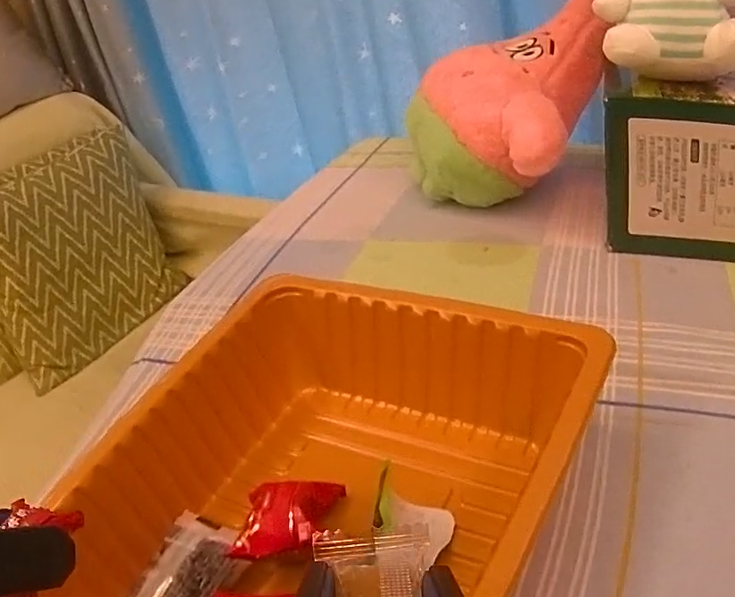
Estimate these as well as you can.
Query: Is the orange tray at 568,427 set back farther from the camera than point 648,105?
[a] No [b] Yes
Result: a
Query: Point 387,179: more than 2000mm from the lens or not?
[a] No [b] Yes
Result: a
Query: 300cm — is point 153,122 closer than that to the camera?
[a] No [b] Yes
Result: b
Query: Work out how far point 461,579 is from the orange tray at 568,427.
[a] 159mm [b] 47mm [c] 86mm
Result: c
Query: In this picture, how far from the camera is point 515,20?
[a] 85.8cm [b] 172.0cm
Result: a
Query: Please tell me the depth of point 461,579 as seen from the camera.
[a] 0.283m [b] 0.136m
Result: a
